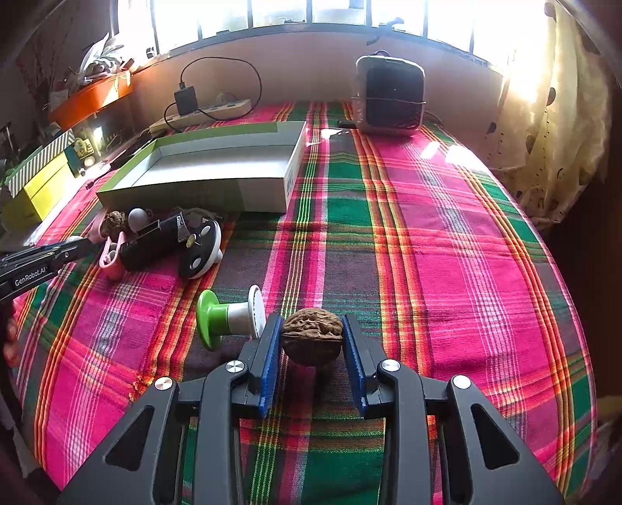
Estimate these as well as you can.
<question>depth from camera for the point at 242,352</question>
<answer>It's roughly 0.084 meters from the lens.</answer>
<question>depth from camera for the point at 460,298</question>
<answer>It's roughly 0.141 meters from the lens.</answer>
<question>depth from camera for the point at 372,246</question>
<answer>It's roughly 0.173 meters from the lens.</answer>
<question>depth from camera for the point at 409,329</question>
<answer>It's roughly 0.129 meters from the lens.</answer>
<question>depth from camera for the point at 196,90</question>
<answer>It's roughly 0.461 meters from the lens.</answer>
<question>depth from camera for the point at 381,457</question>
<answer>It's roughly 0.082 meters from the lens.</answer>
